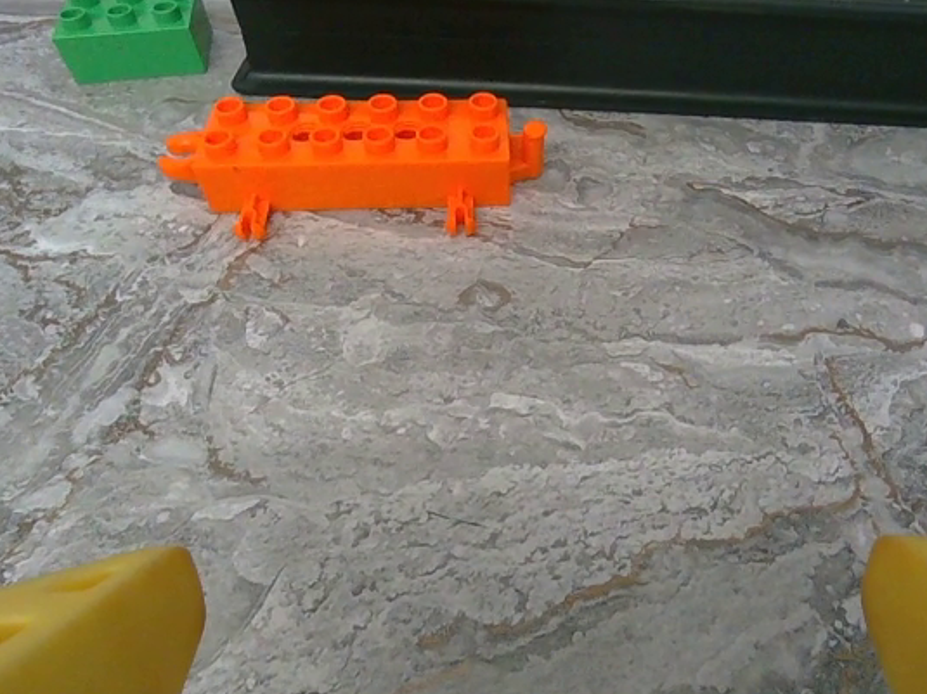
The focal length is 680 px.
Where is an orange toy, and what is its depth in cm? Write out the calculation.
Position in the image: (382, 153)
Edges: (162, 168), (541, 162)
Span in the image = sqrt((541 - 162)**2 + (168 - 162)**2) = 379 px
Real span ~ 11.9 cm
Distance = focal length * real span / span in the image = 680 * 11.9 / 379 = 21.4 cm
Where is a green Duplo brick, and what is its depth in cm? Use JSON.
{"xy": [116, 33], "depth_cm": 24.5}
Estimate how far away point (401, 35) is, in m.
0.234
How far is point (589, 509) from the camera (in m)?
0.158
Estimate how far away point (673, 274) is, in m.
0.203
